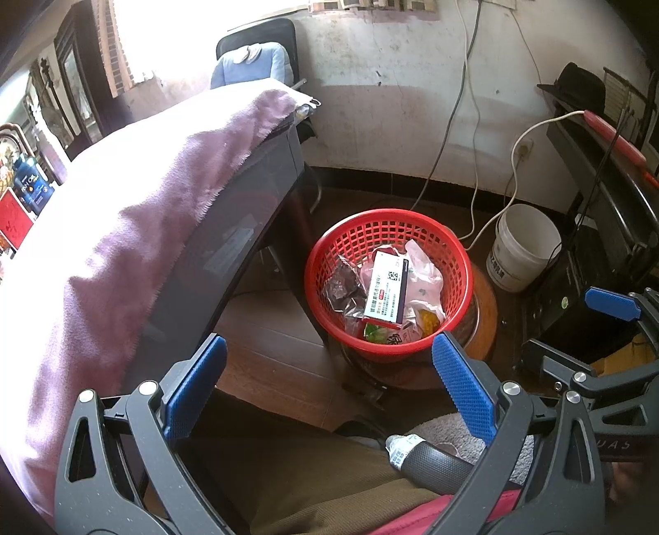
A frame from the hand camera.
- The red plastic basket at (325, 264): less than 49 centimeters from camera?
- yes
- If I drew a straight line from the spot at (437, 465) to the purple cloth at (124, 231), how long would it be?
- Roughly 27.8 centimeters.
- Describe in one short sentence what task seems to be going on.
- Items seem to be getting put into or taken out of a basket of discarded wrappers using hand-held grippers.
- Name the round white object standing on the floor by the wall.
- A plastic bucket
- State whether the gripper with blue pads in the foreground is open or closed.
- Open
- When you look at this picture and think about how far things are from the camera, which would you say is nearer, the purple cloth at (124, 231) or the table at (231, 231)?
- That's the purple cloth.
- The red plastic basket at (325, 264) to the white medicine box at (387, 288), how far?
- They're about 9.2 centimeters apart.
